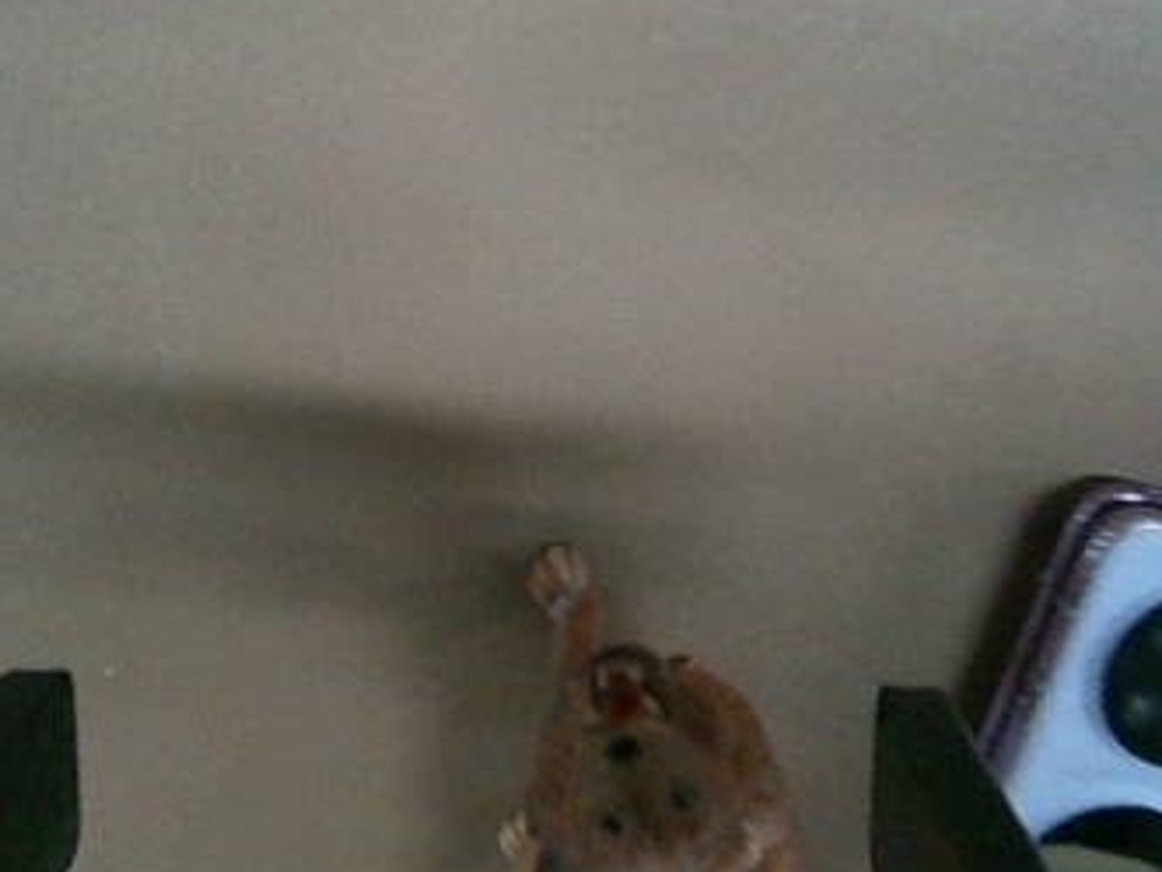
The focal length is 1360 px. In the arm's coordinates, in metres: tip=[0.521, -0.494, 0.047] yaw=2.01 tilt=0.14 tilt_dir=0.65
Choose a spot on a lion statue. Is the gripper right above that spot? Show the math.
Lion statue: at (631, 849)
Going straight down, the gripper lands at: (488, 574)
Offset right in the picture ≈ 0.018 m
Offset up in the picture ≈ -0.003 m
Picture right, in the arm's axes = (cos(yaw), sin(yaw)) = (cos(2.01), sin(2.01)) = (-0.425, 0.905)
Picture up, in the arm's axes = (-sin(yaw), cos(yaw)) = (-0.905, -0.425)
Move = offset right × picture right + offset up × picture up = 0.018 × (-0.425, 0.905) + (-0.003) × (-0.905, -0.425) = (-0.005, 0.018) m
Target = tip + move = (0.521, -0.494) + (-0.005, 0.018) = (0.516, -0.476) m
Length of the move = √((-0.005)² + 0.018²) = 0.019 m
Lined up (within 0.02 m)? 0.019 < 0.02, so yes
